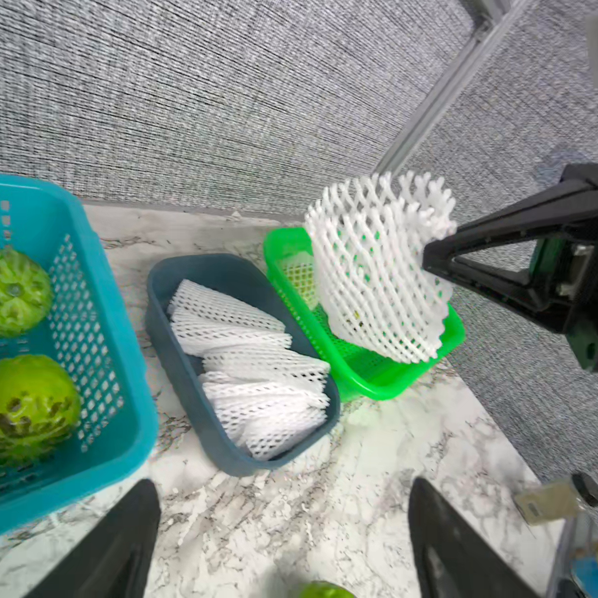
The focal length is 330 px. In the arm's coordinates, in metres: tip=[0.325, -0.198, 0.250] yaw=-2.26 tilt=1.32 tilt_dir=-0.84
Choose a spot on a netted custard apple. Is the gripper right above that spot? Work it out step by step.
Netted custard apple: pixel (18, 405)
Going straight down, the gripper lands: below the image
Offset right in the image: about -0.101 m
Offset up in the image: about 0.080 m
Image right, in the arm's axes = (cos(yaw), sin(yaw)) = (cos(-2.26), sin(-2.26)) = (-0.636, -0.772)
Image up, in the arm's axes = (-sin(yaw), cos(yaw)) = (0.772, -0.636)
Move = offset right * image right + offset up * image up = -0.101 * (-0.636, -0.772) + 0.080 * (0.772, -0.636) = (0.126, 0.027) m
New position = tip + move = (0.325, -0.198) + (0.126, 0.027) = (0.451, -0.171) m
Length of the move = sqrt(0.126^2 + 0.027^2) = 0.129 m
Lined up (within 0.02 m)? 0.129 >= 0.02, so no
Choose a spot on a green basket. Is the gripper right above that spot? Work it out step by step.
Green basket: pixel (357, 382)
Going straight down, the gripper lands: below the image
Offset right in the image: about 0.182 m
Offset up in the image: about 0.177 m
Image right, in the arm's axes = (cos(yaw), sin(yaw)) = (cos(-2.26), sin(-2.26)) = (-0.636, -0.772)
Image up, in the arm's axes = (-sin(yaw), cos(yaw)) = (0.772, -0.636)
Move = offset right * image right + offset up * image up = 0.182 * (-0.636, -0.772) + 0.177 * (0.772, -0.636) = (0.021, -0.253) m
New position = tip + move = (0.325, -0.198) + (0.021, -0.253) = (0.346, -0.451) m
Length of the move = sqrt(0.021^2 + (-0.253)^2) = 0.254 m
Lined up (within 0.02 m)? 0.254 >= 0.02, so no
